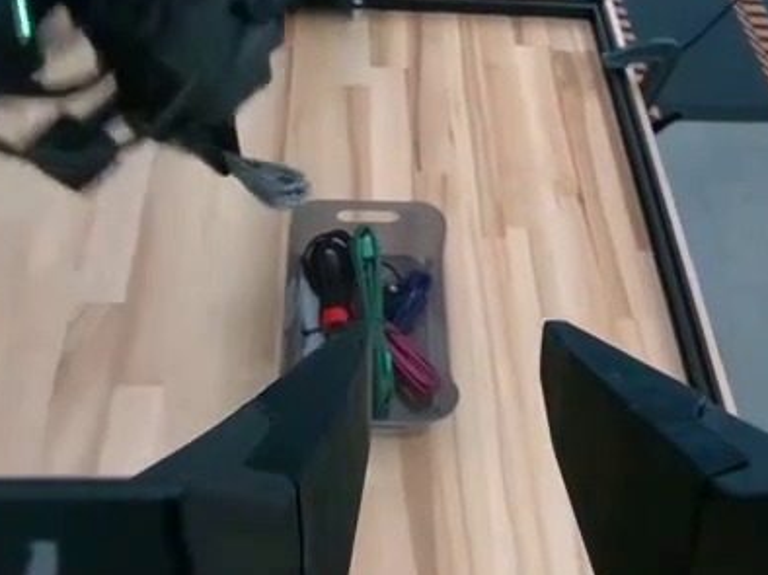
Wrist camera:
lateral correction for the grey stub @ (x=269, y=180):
left
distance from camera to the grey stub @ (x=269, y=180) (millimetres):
407
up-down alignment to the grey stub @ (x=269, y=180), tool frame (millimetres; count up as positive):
-54
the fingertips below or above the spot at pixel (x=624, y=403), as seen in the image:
above
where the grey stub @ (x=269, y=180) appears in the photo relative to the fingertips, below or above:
above
